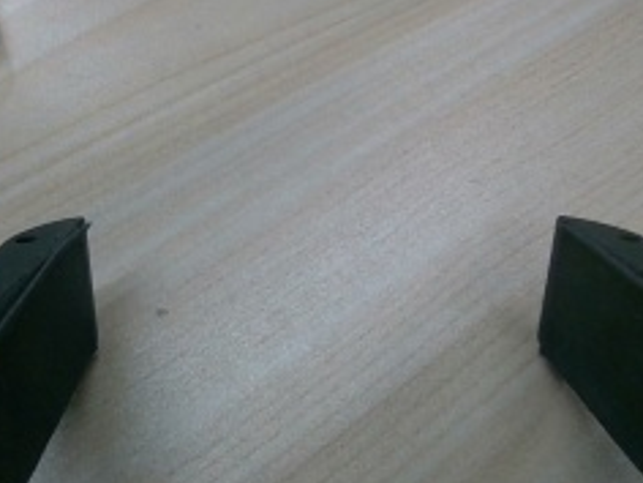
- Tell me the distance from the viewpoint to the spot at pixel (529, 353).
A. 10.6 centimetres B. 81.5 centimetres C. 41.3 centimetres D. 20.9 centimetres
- A
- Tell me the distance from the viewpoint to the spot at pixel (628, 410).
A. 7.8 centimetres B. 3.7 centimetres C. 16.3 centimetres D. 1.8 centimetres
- A
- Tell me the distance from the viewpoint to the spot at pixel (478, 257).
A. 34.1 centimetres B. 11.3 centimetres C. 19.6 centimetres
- B
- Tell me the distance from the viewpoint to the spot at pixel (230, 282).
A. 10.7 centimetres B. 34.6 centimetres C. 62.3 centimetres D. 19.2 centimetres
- A
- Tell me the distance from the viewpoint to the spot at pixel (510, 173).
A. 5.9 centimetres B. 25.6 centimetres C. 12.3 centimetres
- C
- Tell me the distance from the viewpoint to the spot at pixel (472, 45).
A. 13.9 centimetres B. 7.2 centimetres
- A
